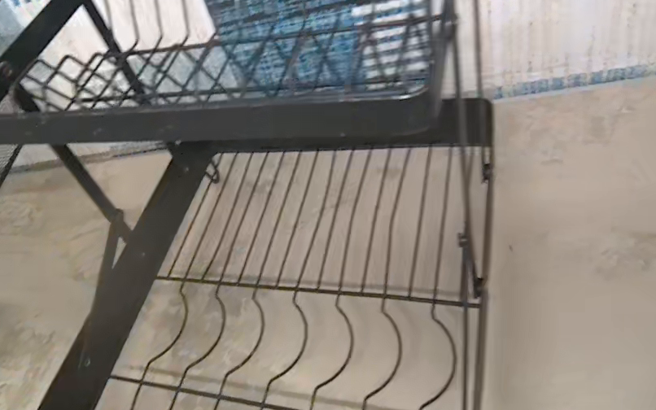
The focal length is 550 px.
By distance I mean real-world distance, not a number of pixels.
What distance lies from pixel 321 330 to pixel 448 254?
0.381 ft

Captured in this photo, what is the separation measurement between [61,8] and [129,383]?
28.3cm

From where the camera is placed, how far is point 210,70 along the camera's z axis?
597mm

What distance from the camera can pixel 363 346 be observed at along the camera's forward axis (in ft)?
1.379

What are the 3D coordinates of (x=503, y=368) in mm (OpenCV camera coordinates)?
(116, 103, 390)

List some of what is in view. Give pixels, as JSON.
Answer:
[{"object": "rack", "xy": [194, 128]}]

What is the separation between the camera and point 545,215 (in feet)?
1.508

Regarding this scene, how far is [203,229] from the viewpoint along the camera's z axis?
0.540 metres

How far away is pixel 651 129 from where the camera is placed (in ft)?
1.612

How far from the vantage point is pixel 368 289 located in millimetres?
451

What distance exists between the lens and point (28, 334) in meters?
0.514

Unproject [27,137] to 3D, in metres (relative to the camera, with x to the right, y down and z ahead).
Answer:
(-0.160, -0.033, 0.273)

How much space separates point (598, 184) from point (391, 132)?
31.6cm

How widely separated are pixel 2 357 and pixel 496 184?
1.591ft

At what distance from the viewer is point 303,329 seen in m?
0.441
